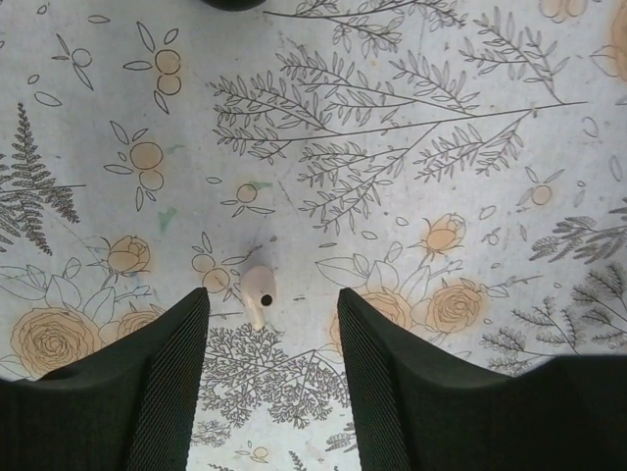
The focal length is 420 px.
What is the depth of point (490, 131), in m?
0.177
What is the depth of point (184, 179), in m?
0.173
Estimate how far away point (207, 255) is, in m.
0.185
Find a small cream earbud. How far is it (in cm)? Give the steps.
Location: (257, 280)
Edge pixels: (243, 300), (275, 294)
Size in the image = √((275 - 243)² + (300 - 294)²) = 33 px
True size ≈ 1.5 cm
Distance = focal length × true size / size in the image = 420 × 1.5 / 33 = 19.1 cm
